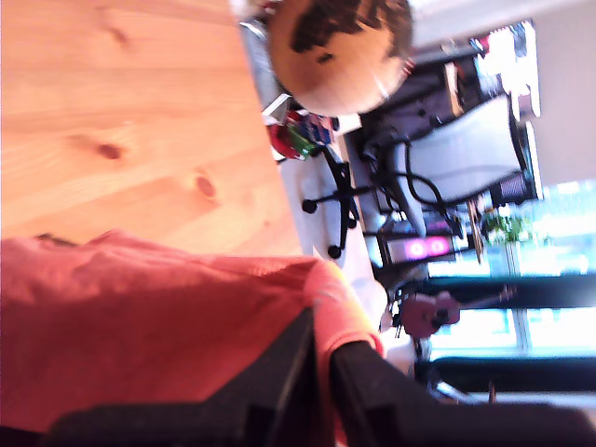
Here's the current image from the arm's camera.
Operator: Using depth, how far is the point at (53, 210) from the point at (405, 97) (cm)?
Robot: 306.7 cm
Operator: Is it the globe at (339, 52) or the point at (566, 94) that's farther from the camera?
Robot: The point at (566, 94)
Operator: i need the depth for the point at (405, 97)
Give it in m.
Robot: 3.055 m
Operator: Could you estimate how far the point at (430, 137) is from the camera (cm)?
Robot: 210.8 cm
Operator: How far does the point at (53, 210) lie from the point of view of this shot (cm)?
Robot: 27.4 cm
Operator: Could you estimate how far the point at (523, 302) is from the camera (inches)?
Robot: 133.2 in
